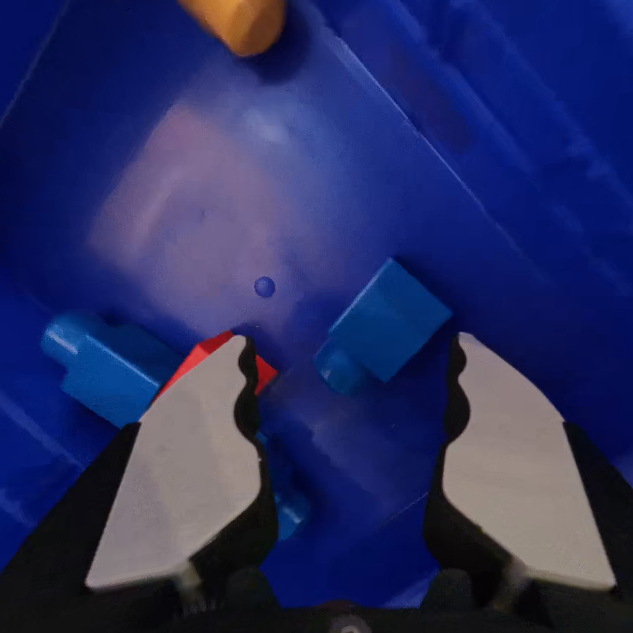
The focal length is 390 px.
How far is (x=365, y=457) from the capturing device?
18.8 centimetres

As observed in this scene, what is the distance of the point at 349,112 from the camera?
0.17 m

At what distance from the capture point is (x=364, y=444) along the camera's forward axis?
18.7 centimetres

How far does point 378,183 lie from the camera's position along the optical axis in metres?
0.17

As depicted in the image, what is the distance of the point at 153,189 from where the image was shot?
191 mm

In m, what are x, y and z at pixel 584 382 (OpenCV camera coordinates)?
(0.122, 0.030, 0.161)

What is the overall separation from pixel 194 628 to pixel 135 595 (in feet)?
0.04

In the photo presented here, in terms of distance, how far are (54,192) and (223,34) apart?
0.355ft

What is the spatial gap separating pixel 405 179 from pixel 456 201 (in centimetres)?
2.3

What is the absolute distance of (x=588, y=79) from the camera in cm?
7.5

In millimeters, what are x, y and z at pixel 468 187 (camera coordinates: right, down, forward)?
(63, -51, 161)

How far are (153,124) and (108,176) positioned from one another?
0.03m

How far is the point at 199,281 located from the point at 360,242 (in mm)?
78

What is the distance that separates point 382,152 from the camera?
6.60 inches

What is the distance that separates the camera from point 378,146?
168mm

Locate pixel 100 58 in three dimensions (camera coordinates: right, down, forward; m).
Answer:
(-0.086, -0.103, 0.187)

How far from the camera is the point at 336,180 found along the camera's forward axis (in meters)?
0.17

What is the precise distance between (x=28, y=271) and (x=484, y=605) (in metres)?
0.24
